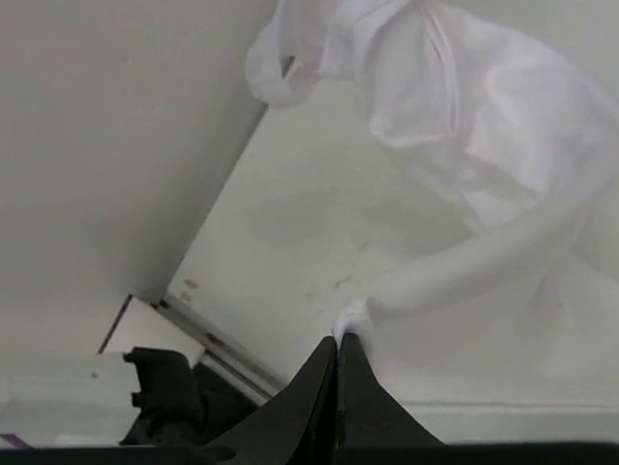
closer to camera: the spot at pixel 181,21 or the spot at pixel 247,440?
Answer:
The spot at pixel 247,440.
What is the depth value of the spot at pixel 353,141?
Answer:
666 millimeters.
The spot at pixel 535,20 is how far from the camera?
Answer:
568 millimeters.
